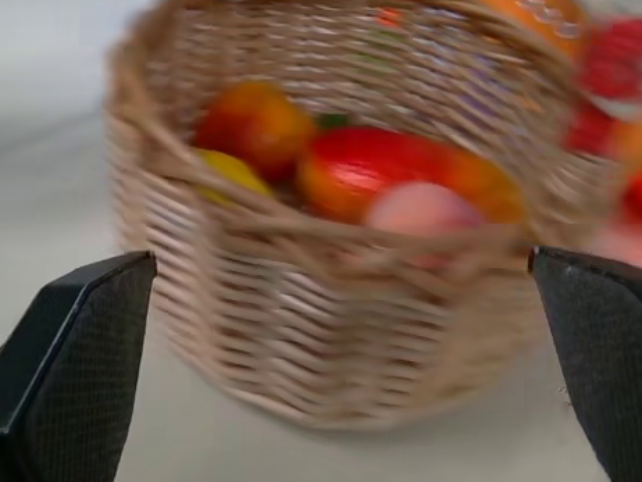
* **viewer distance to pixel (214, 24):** 10.0 inches
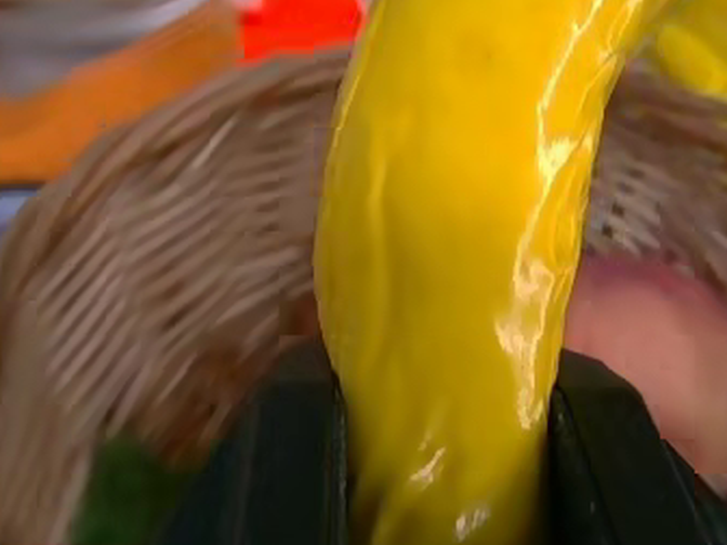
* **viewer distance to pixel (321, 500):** 2.5 inches
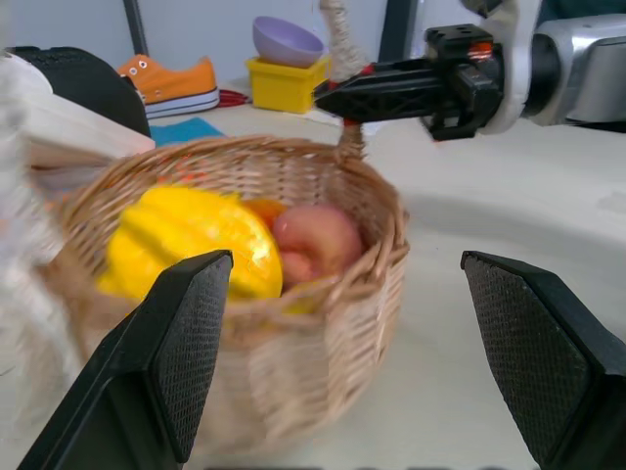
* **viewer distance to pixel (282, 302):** 5.7 inches
